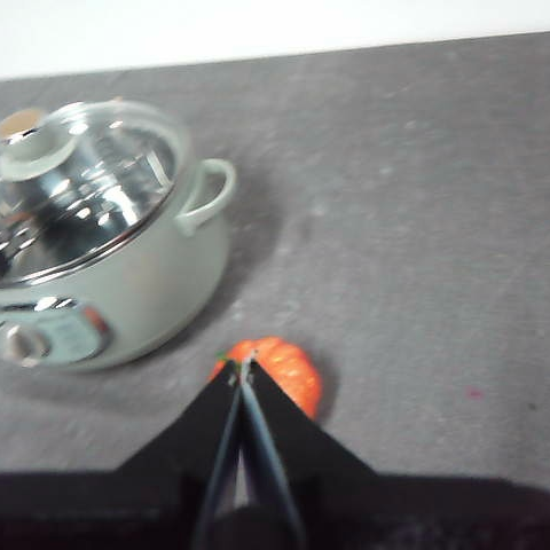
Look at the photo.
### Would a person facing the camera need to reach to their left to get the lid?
no

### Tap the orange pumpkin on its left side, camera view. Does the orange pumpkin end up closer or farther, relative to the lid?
farther

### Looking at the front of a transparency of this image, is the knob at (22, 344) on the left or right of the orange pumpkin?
left

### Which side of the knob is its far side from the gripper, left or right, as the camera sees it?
left

